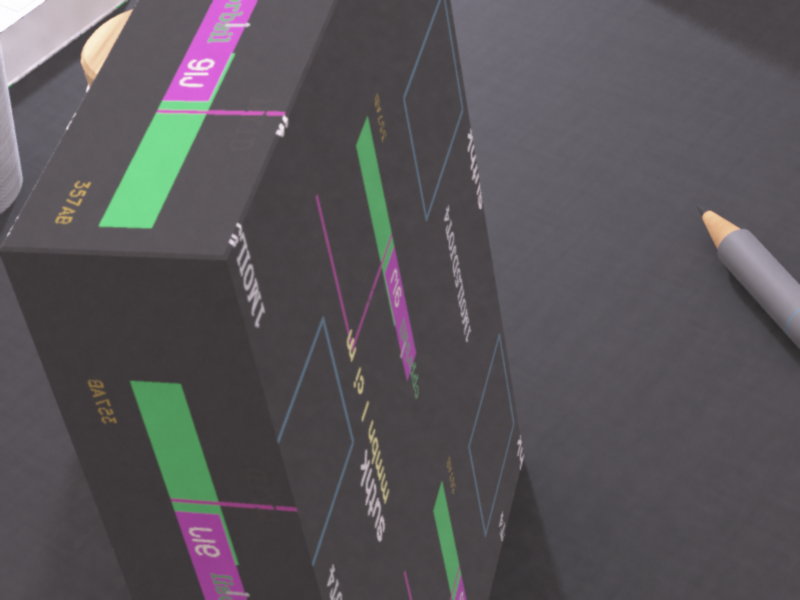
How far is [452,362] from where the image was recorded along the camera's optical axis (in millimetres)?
637

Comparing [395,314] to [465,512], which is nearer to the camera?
[395,314]

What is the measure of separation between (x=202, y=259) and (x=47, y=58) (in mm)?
606

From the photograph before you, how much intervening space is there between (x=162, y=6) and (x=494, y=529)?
10.73 inches

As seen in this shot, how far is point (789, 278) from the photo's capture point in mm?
782

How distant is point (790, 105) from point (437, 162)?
1.088 ft

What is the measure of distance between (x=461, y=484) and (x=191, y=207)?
0.774 ft

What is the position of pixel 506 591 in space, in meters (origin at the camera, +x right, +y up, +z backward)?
(0.039, -0.106, -0.707)

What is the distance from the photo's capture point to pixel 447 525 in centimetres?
64.0

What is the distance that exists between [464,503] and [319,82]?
0.708 feet

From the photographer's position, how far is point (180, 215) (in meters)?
0.445

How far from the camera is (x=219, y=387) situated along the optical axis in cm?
46.2

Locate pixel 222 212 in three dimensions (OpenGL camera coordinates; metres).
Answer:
(-0.040, 0.020, -0.443)

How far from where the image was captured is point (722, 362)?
0.776m

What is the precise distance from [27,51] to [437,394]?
18.15 inches

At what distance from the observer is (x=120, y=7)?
103.8cm

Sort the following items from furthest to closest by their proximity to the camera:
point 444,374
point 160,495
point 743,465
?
1. point 743,465
2. point 444,374
3. point 160,495

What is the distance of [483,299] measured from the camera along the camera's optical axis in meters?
0.676

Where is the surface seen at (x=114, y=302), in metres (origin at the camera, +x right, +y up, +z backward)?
(-0.066, -0.001, -0.450)

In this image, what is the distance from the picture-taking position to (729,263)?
80.3 cm

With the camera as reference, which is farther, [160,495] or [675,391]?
[675,391]

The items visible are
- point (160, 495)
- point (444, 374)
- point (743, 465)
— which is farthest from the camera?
point (743, 465)
